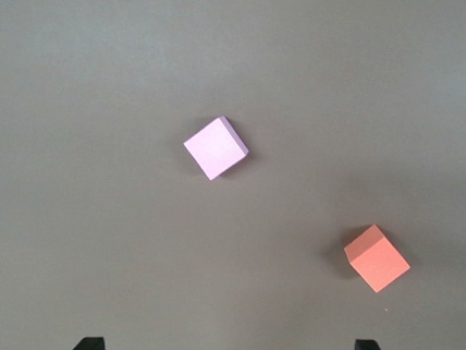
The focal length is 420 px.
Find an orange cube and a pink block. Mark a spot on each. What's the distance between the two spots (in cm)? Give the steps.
Orange cube: at (375, 258), depth: about 58.5 cm
Pink block: at (215, 147), depth: about 56.5 cm
Gap in the image plane: about 26.7 cm
Depth gap = 58.5 - 56.5 = 2.0 cm
Distance = sqrt(gap in the image plane^2 + depth gap^2) = sqrt(26.7^2 + 2.0^2) = 26.8 cm
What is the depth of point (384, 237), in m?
0.581
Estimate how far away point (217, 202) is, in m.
0.644
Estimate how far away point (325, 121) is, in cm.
60.7
